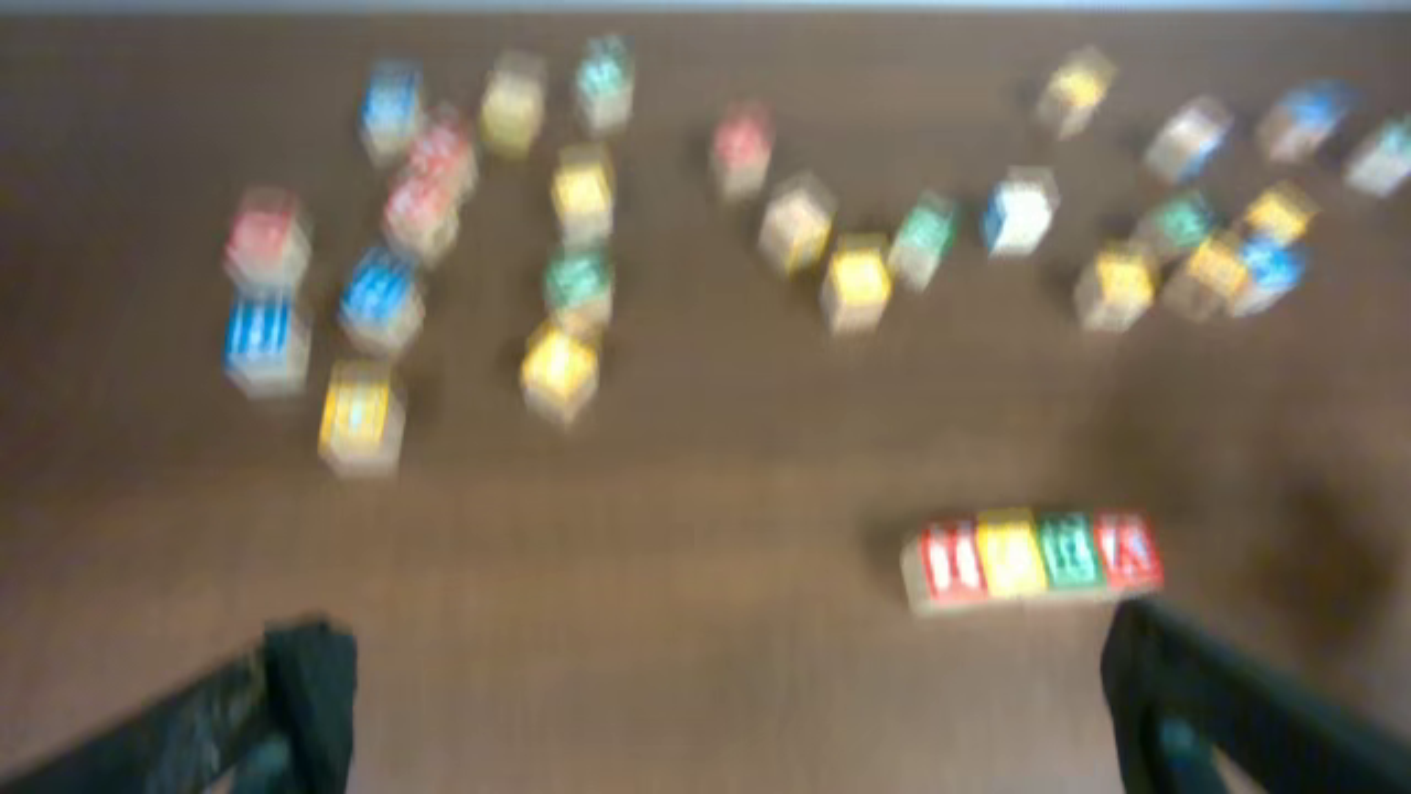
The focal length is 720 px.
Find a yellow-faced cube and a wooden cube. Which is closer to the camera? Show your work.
Yellow-faced cube: at (556, 373), depth ≈ 38.2 cm
Wooden cube: at (801, 208), depth ≈ 45.1 cm
Comparison: 38.2 < 45.1
Answer: yellow-faced cube
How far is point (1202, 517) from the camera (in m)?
0.405
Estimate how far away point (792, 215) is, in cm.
44.8
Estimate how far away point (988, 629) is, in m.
0.366
